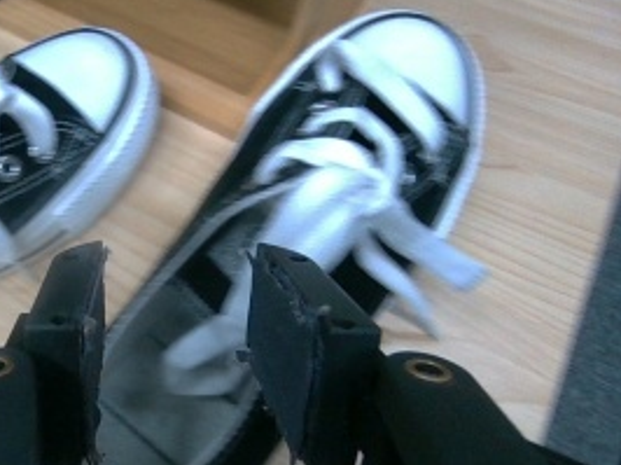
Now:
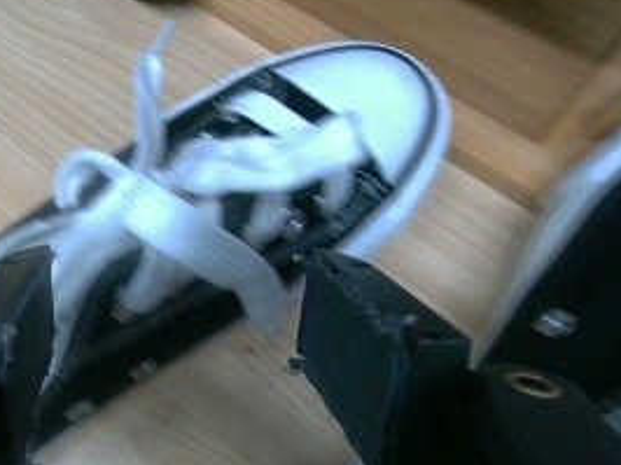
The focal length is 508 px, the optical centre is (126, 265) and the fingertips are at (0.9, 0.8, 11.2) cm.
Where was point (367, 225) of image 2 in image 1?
[86, 166]
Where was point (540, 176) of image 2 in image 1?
[243, 118]
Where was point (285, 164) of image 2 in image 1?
out of view
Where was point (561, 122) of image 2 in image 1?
[262, 77]
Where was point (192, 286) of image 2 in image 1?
out of view
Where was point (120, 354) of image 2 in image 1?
out of view
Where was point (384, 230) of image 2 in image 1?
[102, 168]
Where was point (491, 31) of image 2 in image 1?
[215, 15]
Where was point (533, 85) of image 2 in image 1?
[245, 52]
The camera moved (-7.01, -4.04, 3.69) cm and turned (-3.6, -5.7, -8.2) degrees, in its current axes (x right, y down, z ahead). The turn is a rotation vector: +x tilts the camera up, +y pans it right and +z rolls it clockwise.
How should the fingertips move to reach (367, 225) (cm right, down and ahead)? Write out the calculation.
In image 1: (86, 166)
Lens distortion: small
With the camera's turn undone = (86, 166) rotated by (3.6, 5.7, 8.2) degrees = (153, 132)
Shift in x = 153 - 367 = -214 px
Pixels from centre = 153 - 126 = 27 px
Depth = (focal length * move right - pixels from centre * move ahead) / shift = (508 * (-7.01) - 27 * 3.69) / (-214) = (-3561.08 - 99.63) / (-214) = -3660.71 / (-214) = 17.1 cm
Right of the camera = (x - centre x) * depth / focal length = (367 - 126) * 17.1 / 508 = 8.1 cm
Down from the camera = (y - centre y) * depth / focal length = (225 - 265) * 17.1 / 508 = -1.3 cm
Offset = (right, down, depth) - fingertips = (8.1, -1.3, 17.1) - (0.9, 0.8, 11.2) = (7.2, -2.1, 5.9) cm
Between the fingers? no
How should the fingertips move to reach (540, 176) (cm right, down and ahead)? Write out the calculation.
In image 1: (243, 118)
Lens distortion: small
With the camera's turn undone = (243, 118) rotated by (3.6, 5.7, 8.2) degrees = (324, 101)
Shift in x = 324 - 540 = -216 px
Pixels from centre = 324 - 126 = 198 px
Depth = (focal length * move right - pixels from centre * move ahead) / shift = (508 * (-7.01) - 198 * 3.69) / (-216) = (-3561.08 - 730.62) / (-216) = -4291.7 / (-216) = 19.9 cm
Right of the camera ~ 16.4 cm
Down from the camera ~ -3.5 cm
Offset = (right, down, depth) - fingertips = (16.4, -3.5, 19.9) - (0.9, 0.8, 11.2) = (15.5, -4.3, 8.7) cm
Between the fingers? no
